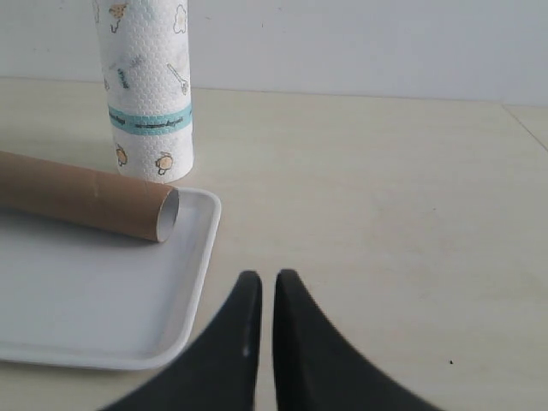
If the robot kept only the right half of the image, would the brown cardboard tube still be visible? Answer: No
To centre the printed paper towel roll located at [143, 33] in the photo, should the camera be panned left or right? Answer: Left
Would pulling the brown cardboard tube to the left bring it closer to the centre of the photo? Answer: No
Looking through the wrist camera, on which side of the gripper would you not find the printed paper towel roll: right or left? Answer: Right
